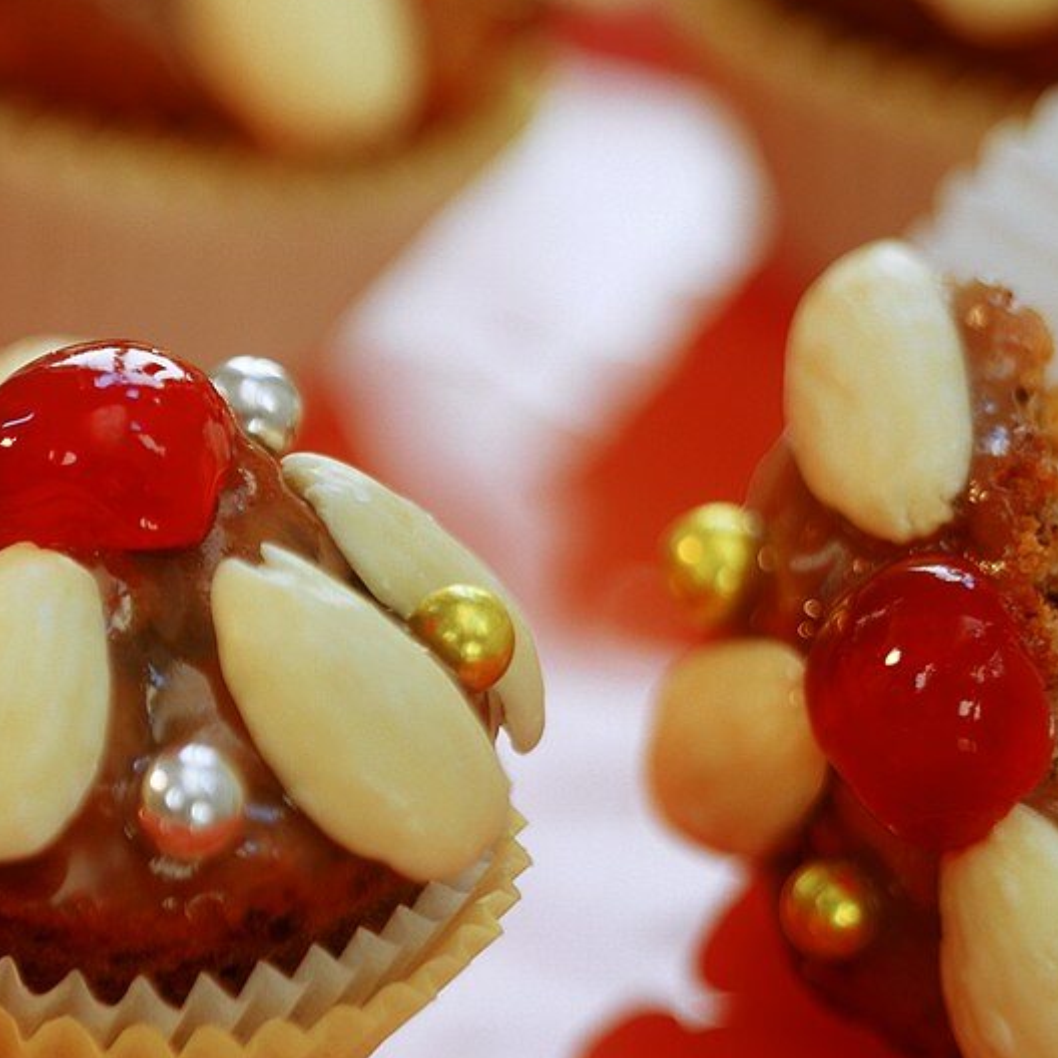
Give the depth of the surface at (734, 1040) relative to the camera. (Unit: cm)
Approximately 35.8 cm.
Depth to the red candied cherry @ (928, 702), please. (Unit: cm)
Roughly 32.6 cm.
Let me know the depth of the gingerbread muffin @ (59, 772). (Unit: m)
I'd estimate 0.312 m.
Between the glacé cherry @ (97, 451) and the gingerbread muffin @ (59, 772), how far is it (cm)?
About 2.2 cm.
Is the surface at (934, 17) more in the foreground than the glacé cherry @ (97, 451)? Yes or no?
No.
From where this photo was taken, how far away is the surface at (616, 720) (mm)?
Close to 403 mm.
